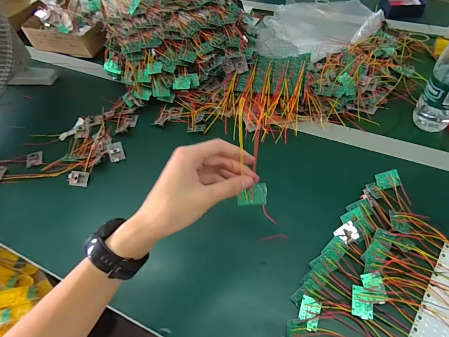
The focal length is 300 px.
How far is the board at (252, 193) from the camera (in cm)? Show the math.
Opposite edges: (237, 196), (267, 195)
True size ≈ 3.7 cm
Size in the image = √((267 − 237)² + (196 − 195)²) = 30 px
Depth = focal length × true size ÷ size in the image = 300 × 3.7 ÷ 30 = 37.0 cm
